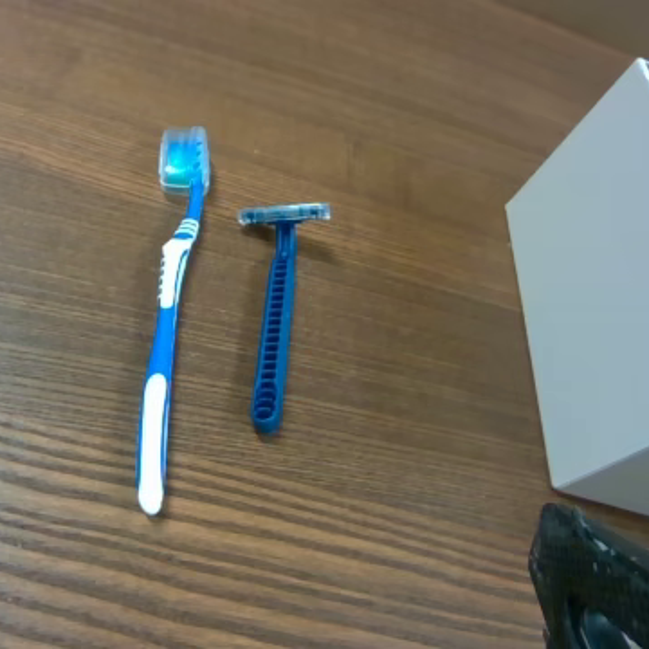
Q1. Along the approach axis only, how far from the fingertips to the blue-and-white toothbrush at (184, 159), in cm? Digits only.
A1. 22

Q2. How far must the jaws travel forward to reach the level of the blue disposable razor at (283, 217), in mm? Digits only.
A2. 200

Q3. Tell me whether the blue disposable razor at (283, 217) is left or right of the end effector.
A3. right

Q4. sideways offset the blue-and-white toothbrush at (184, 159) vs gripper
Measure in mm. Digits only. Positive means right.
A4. -34

